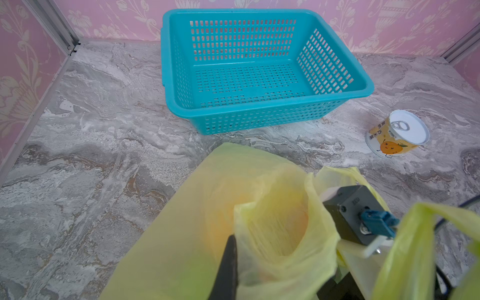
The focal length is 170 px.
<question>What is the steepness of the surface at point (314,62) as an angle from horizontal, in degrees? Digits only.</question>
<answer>77</answer>
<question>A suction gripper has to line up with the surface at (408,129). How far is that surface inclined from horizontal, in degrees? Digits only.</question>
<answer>1</answer>
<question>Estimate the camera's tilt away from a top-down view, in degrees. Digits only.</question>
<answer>29</answer>
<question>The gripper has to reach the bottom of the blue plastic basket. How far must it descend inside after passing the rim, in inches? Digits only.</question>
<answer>4.0</answer>
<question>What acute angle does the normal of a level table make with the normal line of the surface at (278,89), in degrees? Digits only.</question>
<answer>1</answer>
